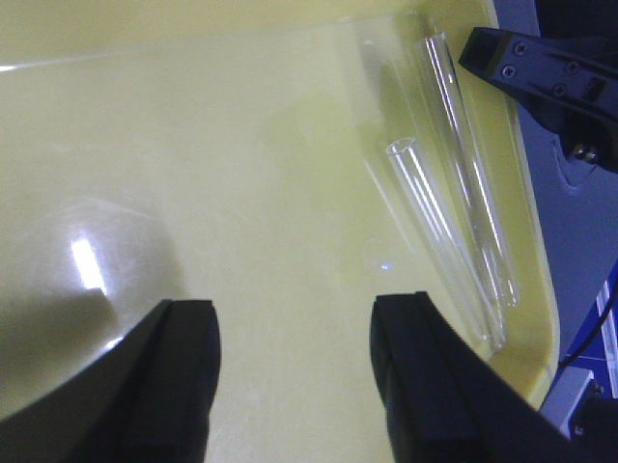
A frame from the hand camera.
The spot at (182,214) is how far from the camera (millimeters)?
I'd estimate 172 mm.

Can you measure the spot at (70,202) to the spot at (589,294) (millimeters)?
Best guess: 498 mm.

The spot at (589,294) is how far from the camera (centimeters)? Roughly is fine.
Close to 48 cm.

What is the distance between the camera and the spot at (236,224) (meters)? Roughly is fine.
Roughly 0.19 m from the viewpoint.

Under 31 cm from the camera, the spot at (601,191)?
No.

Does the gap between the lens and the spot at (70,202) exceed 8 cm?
Yes.

